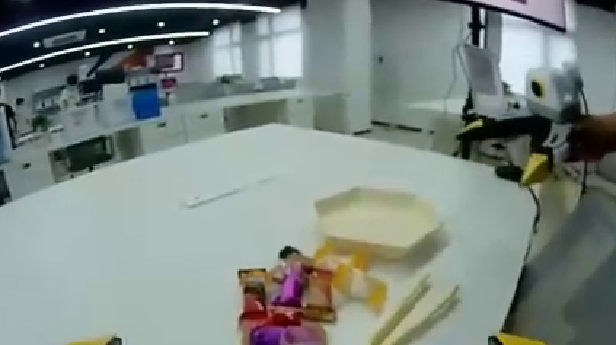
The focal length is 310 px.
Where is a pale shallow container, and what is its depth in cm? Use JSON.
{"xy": [380, 221], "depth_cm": 52.1}
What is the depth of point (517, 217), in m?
0.52
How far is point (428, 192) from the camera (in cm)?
64.2
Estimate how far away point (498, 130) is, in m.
0.36
